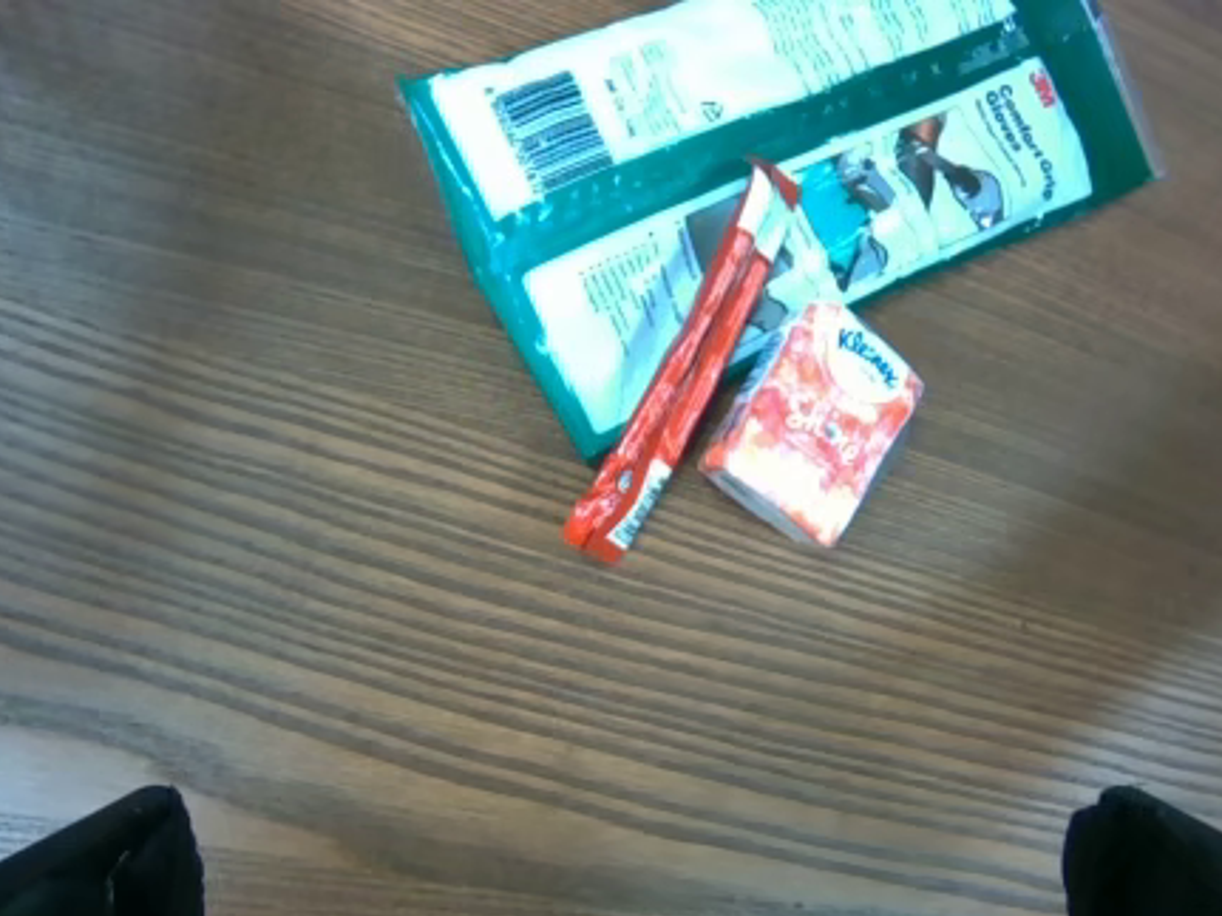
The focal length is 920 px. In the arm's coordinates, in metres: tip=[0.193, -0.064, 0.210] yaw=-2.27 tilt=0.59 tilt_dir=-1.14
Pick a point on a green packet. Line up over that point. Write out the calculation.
Green packet: at (942, 112)
Where the gripper would land: (461, 656)
Error right in the picture ≈ 0.179 m
Error up in the picture ≈ 0.210 m
Picture right, in the arm's axes = (cos(yaw), sin(yaw)) = (cos(-2.27), sin(-2.27)) = (-0.644, -0.765)
Picture up, in the arm's axes = (-sin(yaw), cos(yaw)) = (0.765, -0.644)
Move = error right × picture right + error up × picture up = 0.179 × (-0.644, -0.765) + 0.210 × (0.765, -0.644) = (0.045, -0.272) m
New position = tip + move = (0.193, -0.064) + (0.045, -0.272) = (0.238, -0.336) m
Length of the move = √(0.045² + (-0.272)²) = 0.276 m
Lined up before moving (within 0.02 m)? 0.276 ≥ 0.02, so no
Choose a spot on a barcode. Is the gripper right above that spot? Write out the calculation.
Barcode: at (551, 131)
Where the gripper would land: (461, 656)
Error right in the picture ≈ 0.024 m
Error up in the picture ≈ 0.178 m
Picture right, in the arm's axes = (cos(yaw), sin(yaw)) = (cos(-2.27), sin(-2.27)) = (-0.644, -0.765)
Picture up, in the arm's axes = (-sin(yaw), cos(yaw)) = (0.765, -0.644)
Move = error right × picture right + error up × picture up = 0.024 × (-0.644, -0.765) + 0.178 × (0.765, -0.644) = (0.121, -0.133) m
New position = tip + move = (0.193, -0.064) + (0.121, -0.133) = (0.314, -0.197) m
Length of the move = √(0.121² + (-0.133)²) = 0.180 m
Lined up (within 0.02 m)? 0.180 ≥ 0.02, so no
